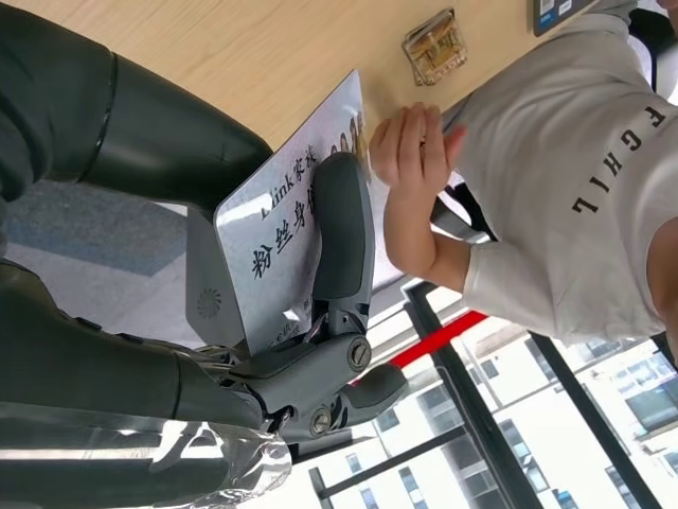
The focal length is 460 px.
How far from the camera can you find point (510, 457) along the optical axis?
10.517ft

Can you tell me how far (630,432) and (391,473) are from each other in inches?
69.65

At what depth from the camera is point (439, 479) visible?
139.55 inches

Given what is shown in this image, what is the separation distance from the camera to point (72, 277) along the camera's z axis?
178.5cm

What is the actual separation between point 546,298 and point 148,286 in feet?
5.974

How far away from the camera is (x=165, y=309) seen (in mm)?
2343

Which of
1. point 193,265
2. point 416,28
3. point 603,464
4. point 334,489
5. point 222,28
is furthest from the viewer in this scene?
point 334,489

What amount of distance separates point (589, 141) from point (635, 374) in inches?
128.78

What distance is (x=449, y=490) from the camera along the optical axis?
348.9 cm

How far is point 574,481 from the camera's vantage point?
3198mm

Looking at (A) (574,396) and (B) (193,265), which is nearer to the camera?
(B) (193,265)

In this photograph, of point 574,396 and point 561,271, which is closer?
point 561,271

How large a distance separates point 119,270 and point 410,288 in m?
2.356

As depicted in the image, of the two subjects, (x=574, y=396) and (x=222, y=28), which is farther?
(x=574, y=396)

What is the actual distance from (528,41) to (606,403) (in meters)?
3.502

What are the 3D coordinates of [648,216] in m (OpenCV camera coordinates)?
(0.456, -0.055, 0.683)

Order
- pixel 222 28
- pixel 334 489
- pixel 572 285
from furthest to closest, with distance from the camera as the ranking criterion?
pixel 334 489
pixel 572 285
pixel 222 28

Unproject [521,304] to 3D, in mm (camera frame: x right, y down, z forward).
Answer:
(300, 83, 759)

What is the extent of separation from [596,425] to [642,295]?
3084mm

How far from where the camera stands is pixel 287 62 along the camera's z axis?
44.2 cm

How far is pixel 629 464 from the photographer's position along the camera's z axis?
10.001 feet

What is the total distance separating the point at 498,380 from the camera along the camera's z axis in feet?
12.421

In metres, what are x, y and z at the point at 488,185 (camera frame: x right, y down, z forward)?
(0.277, -0.129, 0.855)
